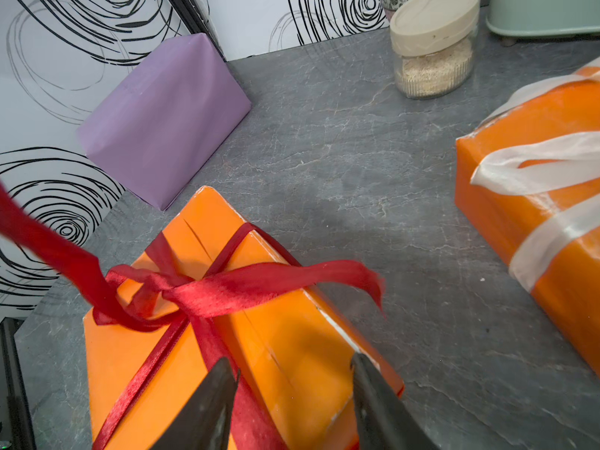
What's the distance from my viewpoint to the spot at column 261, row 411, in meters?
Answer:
Roughly 0.11 meters from the viewpoint.
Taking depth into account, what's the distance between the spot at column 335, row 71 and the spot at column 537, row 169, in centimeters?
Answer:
Roughly 35 centimeters in a straight line.
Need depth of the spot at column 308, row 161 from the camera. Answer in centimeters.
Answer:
About 33 centimeters.
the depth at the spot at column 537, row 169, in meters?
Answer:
0.13 meters or so.
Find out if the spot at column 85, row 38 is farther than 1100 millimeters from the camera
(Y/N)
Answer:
N
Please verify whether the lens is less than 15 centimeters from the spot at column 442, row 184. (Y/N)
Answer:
N
